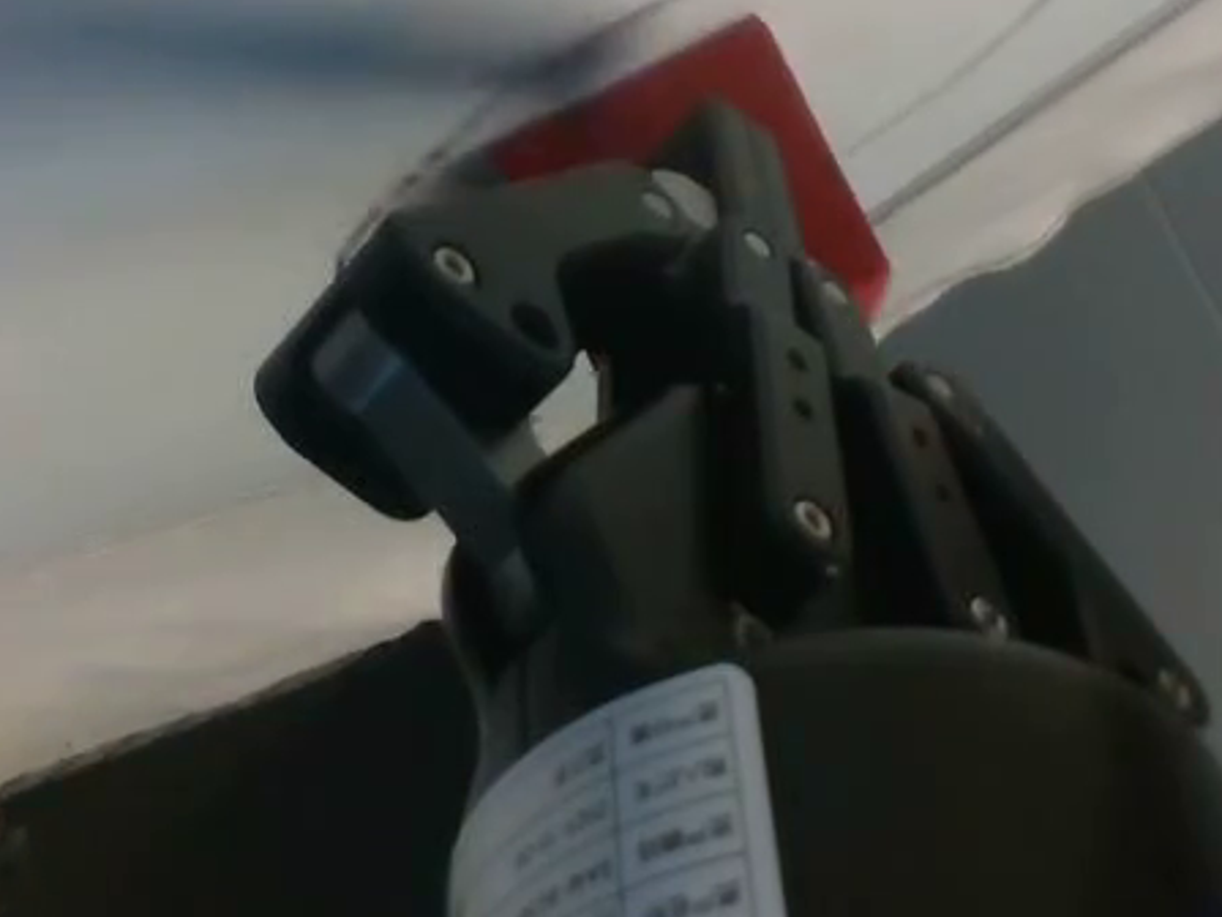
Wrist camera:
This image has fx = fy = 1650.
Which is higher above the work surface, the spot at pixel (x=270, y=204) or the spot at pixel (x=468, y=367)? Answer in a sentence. The one that's higher is the spot at pixel (x=468, y=367).
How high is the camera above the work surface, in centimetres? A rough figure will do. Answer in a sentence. The lens's height over the work surface is 9 cm.
